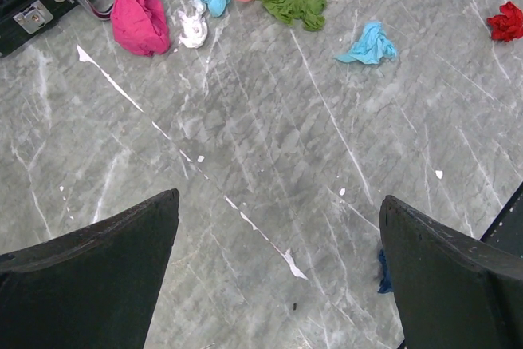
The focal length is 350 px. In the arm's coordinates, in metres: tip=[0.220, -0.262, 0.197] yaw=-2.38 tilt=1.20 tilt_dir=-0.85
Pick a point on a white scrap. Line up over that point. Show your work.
White scrap: at (195, 31)
Where the gripper would land: (262, 237)
Gap right in the image ≈ -0.078 m
Gap up in the image ≈ 0.205 m
Image right, in the arm's axes = (cos(yaw), sin(yaw)) = (cos(-2.38), sin(-2.38)) = (-0.724, -0.690)
Image up, in the arm's axes = (-sin(yaw), cos(yaw)) = (0.690, -0.724)
Move = gap right × image right + gap up × image up = -0.078 × (-0.724, -0.690) + 0.205 × (0.690, -0.724) = (0.198, -0.095) m
New position = tip + move = (0.220, -0.262) + (0.198, -0.095) = (0.418, -0.357) m
Distance to move = √(0.198² + (-0.095)²) = 0.220 m
Lined up to begin with (within 0.02 m)? 0.220 ≥ 0.02, so no
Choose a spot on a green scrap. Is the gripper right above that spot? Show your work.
Green scrap: at (289, 5)
Where the gripper would land: (262, 237)
Gap right in the image ≈ 0.019 m
Gap up in the image ≈ 0.246 m
Image right, in the arm's axes = (cos(yaw), sin(yaw)) = (cos(-2.38), sin(-2.38)) = (-0.724, -0.690)
Image up, in the arm's axes = (-sin(yaw), cos(yaw)) = (0.690, -0.724)
Move = gap right × image right + gap up × image up = 0.019 × (-0.724, -0.690) + 0.246 × (0.690, -0.724) = (0.156, -0.191) m
New position = tip + move = (0.220, -0.262) + (0.156, -0.191) = (0.376, -0.453) m
Distance to move = √(0.156² + (-0.191)²) = 0.247 m
Lined up (within 0.02 m)? 0.247 ≥ 0.02, so no
